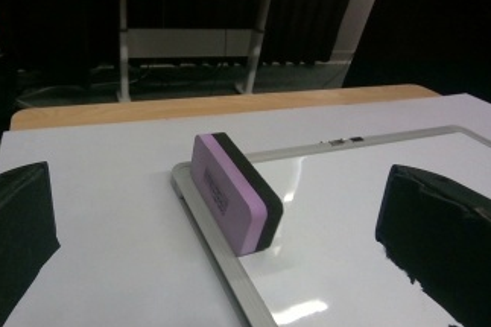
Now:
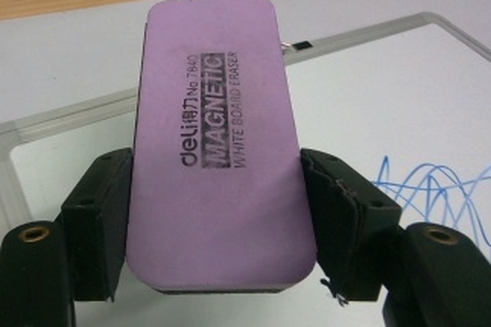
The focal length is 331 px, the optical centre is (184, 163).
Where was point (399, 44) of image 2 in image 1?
[430, 142]
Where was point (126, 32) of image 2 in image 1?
[241, 128]
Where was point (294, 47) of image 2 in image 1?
[351, 140]
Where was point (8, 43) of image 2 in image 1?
[176, 129]
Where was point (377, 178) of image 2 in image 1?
hidden
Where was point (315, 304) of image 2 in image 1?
[373, 266]
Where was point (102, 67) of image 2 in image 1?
hidden
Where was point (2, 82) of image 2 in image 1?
[176, 147]
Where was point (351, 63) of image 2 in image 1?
[393, 150]
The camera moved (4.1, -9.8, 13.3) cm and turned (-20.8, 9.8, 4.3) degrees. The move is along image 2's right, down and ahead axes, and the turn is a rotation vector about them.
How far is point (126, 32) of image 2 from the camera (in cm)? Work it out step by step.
Match in image 1: (241, 128)
Lens distortion: small
With the camera's turn undone = (241, 128) rotated by (20.8, -9.8, -4.3) degrees = (179, -6)
Disparity in x = 179 - 126 = 53 px
Pixels from centre = 179 - 184 = -5 px
Depth = (focal length * move right - pixels from centre * move ahead) / disparity = (331 * 4.1 - (-5) * 13.3) / 53 = (1357.1 - (-66.5)) / 53 = 1423.6 / 53 = 26.9 cm
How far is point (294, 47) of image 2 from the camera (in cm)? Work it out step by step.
Match in image 1: (351, 140)
Lens distortion: small
With the camera's turn undone = (351, 140) rotated by (20.8, -9.8, -4.3) degrees = (291, 5)
Disparity in y = 5 - 47 = -42 px
Pixels from centre = 5 - 163 = -158 px
Depth = (focal length * move down - pixels from centre * move ahead) / disparity = (331 * (-9.8) - (-158) * 13.3) / (-42) = (-3243.8 - (-2101.4)) / (-42) = -1142.4 / (-42) = 27.2 cm
